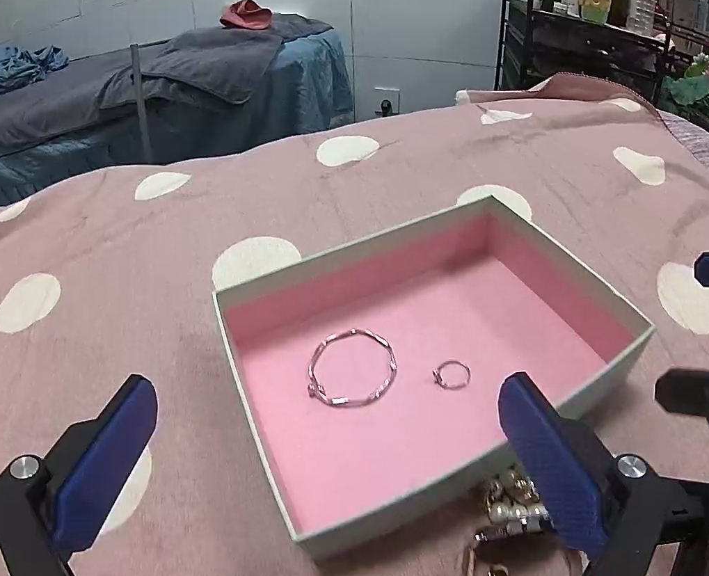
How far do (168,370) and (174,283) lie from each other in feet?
0.272

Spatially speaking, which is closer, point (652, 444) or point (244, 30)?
point (652, 444)

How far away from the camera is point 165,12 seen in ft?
4.061

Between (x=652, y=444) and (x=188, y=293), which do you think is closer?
(x=652, y=444)

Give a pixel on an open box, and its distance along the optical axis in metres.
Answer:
(494, 205), 0.279 metres

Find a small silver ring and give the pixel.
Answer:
(438, 376)

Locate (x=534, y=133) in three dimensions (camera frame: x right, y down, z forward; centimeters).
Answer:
(20.4, -16.7, 42.5)

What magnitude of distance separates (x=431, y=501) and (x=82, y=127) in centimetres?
103.1

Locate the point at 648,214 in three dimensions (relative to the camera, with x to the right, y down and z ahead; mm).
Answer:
(265, -59, 314)

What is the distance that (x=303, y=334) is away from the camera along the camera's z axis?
26.6 cm

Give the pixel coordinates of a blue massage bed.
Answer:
(160,97)

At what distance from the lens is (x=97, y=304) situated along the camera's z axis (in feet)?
0.918

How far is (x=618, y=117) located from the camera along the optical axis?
1.459ft

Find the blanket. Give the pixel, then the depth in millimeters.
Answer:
[49, 362], 236 millimeters

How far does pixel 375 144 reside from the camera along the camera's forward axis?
1.458 feet

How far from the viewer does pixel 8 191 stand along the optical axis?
954 millimetres

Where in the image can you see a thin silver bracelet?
(351, 401)

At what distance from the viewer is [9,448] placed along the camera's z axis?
18.2cm

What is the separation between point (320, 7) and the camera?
46.35 inches

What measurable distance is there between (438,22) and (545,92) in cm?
83.1

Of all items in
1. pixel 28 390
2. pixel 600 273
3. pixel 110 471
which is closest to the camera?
pixel 110 471

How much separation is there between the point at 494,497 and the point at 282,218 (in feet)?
0.889
